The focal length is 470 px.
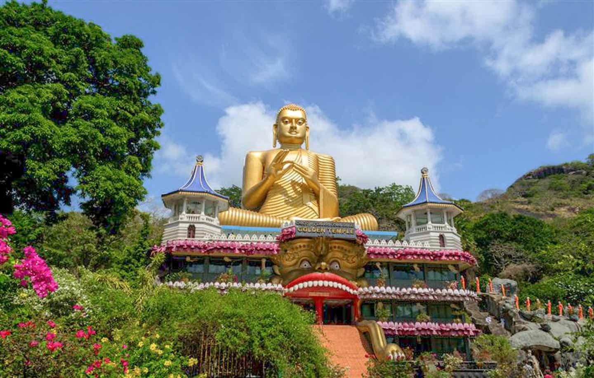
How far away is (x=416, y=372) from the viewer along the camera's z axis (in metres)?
12.9

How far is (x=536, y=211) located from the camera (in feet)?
207

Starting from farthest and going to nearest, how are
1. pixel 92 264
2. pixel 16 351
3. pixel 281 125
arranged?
pixel 281 125, pixel 92 264, pixel 16 351

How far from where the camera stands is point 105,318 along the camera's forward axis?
12008 millimetres

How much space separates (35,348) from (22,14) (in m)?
15.8

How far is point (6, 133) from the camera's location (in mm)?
15680

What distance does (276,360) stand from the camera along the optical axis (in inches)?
410

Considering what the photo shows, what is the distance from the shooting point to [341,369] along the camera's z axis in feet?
40.0

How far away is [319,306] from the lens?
18.9 metres

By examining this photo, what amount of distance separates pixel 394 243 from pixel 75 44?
1590 centimetres

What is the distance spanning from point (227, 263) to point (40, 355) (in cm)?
1237

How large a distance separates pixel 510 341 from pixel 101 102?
19.9 meters

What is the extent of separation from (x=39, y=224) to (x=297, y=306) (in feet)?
34.5

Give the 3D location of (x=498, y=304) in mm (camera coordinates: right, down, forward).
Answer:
(10935, 6289, 25422)

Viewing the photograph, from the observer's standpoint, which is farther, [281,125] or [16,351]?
[281,125]

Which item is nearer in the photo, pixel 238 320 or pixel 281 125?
pixel 238 320

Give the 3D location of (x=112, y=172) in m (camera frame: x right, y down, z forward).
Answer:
(-7.08, -0.64, 18.02)

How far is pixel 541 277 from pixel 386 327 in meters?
24.6

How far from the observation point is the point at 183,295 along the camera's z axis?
1241 cm

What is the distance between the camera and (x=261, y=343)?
10.8 meters

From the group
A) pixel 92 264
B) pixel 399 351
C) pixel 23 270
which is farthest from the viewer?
pixel 92 264

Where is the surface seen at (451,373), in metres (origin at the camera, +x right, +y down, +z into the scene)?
(4.20, 5.04, 12.80)

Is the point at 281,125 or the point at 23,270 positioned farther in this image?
the point at 281,125
